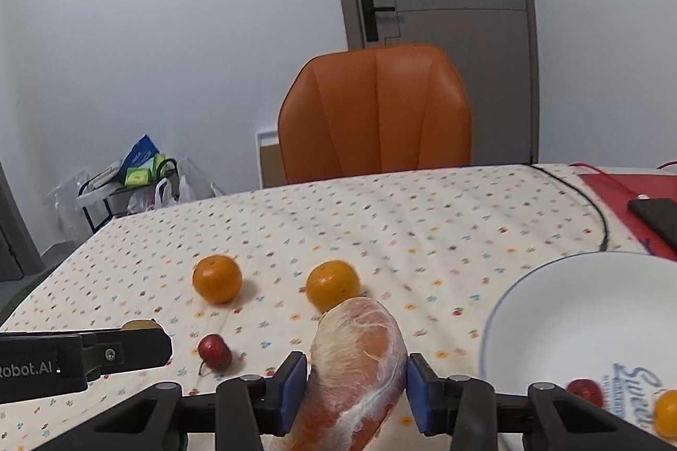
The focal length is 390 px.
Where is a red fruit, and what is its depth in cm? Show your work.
Location: (215, 352)
Endpoints: (203, 337), (227, 371)
Size in pixels = sqrt((227 - 203)^2 + (371 - 337)^2) = 42 px
Real size ≈ 2.8 cm
Depth = focal length * real size / size in pixels = 390 * 2.8 / 42 = 26.0 cm
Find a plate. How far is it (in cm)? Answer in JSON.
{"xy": [609, 299], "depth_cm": 22.9}
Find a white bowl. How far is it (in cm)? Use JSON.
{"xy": [582, 299], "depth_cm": 23.1}
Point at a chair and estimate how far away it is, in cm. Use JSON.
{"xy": [374, 112], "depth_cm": 95.1}
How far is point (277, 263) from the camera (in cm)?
36.5
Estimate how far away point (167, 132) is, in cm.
184.7
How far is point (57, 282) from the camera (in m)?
0.41
